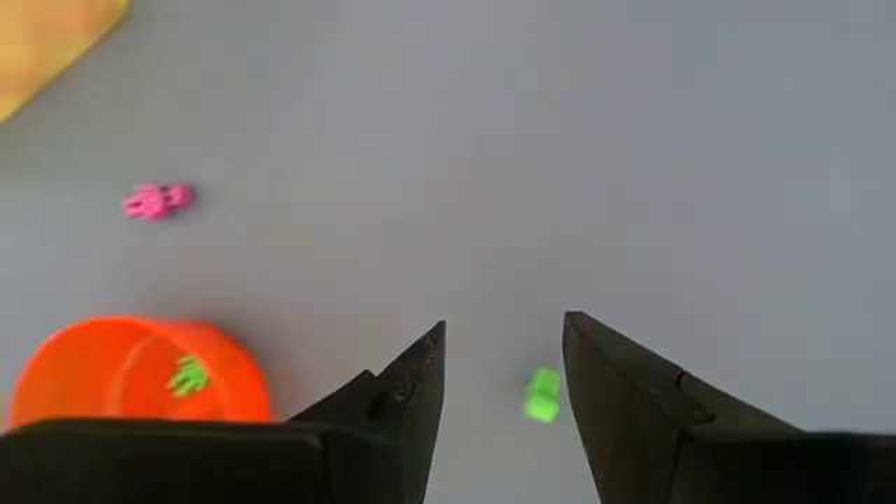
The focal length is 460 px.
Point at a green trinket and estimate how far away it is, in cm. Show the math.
Position in the image: (541, 395)
Opposite edges: (541, 367), (541, 422)
Size in the image = 422 − 367 = 55 px
Actual size ≈ 2.5 cm
Distance from the camera = focal length × actual size ÷ size in the image = 460 × 2.5 ÷ 55 = 20.9 cm
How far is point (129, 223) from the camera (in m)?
0.244
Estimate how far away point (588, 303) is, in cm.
21.6
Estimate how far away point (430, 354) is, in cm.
8.2
